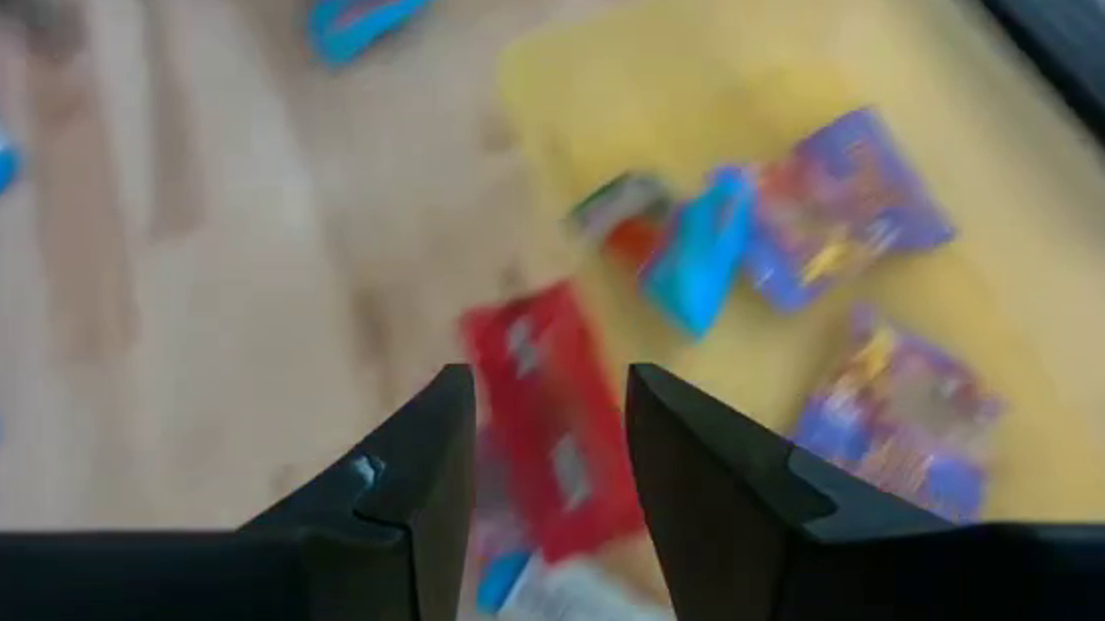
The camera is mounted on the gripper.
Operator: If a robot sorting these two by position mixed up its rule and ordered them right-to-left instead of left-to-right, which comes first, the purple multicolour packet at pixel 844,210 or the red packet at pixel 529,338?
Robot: the purple multicolour packet
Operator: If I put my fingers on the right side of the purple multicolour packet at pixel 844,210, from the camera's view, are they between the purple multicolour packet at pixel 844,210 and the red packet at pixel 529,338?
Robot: no
